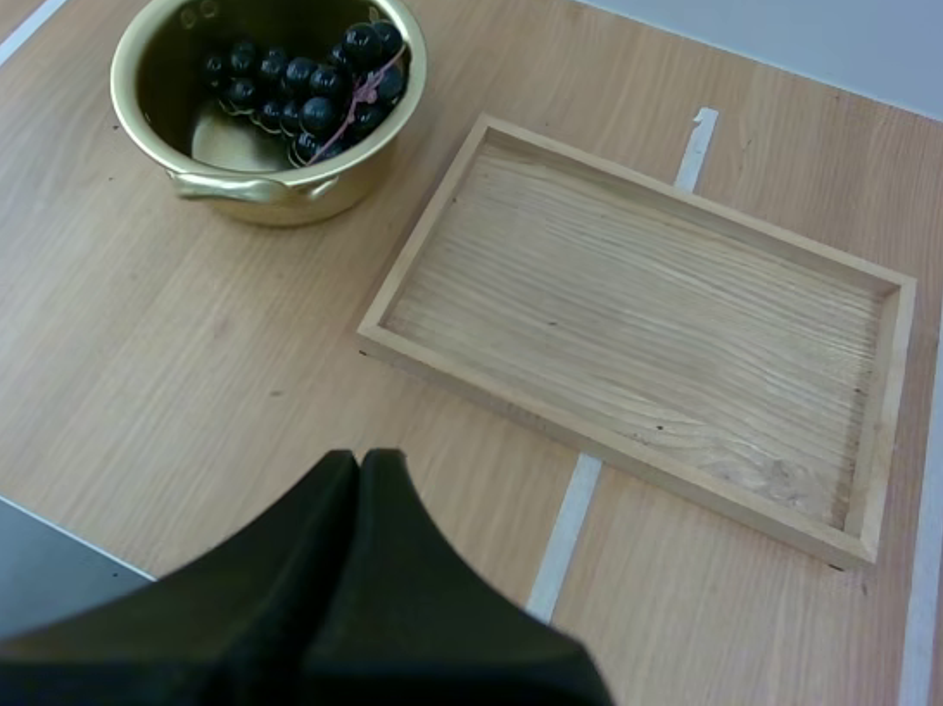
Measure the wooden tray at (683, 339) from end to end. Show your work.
True size ≈ 25.9 cm
Endpoints: (421, 219), (894, 431)
Size in the image = √((894 - 421)² + (431 - 219)²) = 518 px
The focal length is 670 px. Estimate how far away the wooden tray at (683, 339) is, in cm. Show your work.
Depth = focal length × true size / size in the image = 670 × 25.9 / 518 = 33.5 cm
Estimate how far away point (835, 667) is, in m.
0.296
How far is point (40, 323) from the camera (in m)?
0.360
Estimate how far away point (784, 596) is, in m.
0.309
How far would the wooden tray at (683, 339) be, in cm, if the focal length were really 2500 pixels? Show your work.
Depth = focal length × true size / size in the image = 2500 × 25.9 / 518 = 125.0 cm
